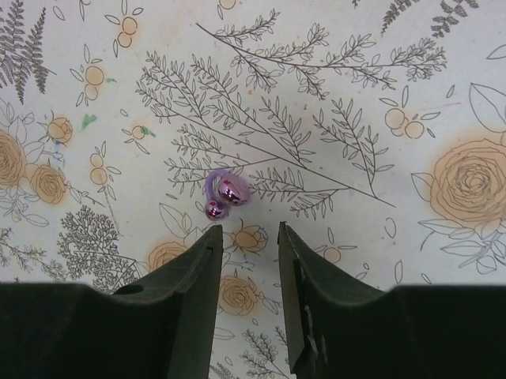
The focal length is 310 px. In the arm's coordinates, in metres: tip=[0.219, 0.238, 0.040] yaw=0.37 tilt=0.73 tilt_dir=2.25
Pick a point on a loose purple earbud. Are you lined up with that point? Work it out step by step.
Loose purple earbud: at (224, 193)
Going straight down, the gripper lands at: (264, 218)
Gap right in the picture: about -0.018 m
Gap up in the picture: about 0.017 m
Picture right, in the arm's axes = (cos(yaw), sin(yaw)) = (cos(0.37), sin(0.37)) = (0.932, 0.362)
Picture up, in the arm's axes = (-sin(yaw), cos(yaw)) = (-0.362, 0.932)
Move = gap right * picture right + gap up * picture up = -0.018 * (0.932, 0.362) + 0.017 * (-0.362, 0.932) = (-0.023, 0.009) m
Target = tip + move = (0.219, 0.238) + (-0.023, 0.009) = (0.196, 0.247) m
Length of the move = sqrt((-0.023)^2 + 0.009^2) = 0.025 m
Lined up (within 0.02 m)? 0.025 >= 0.02, so no
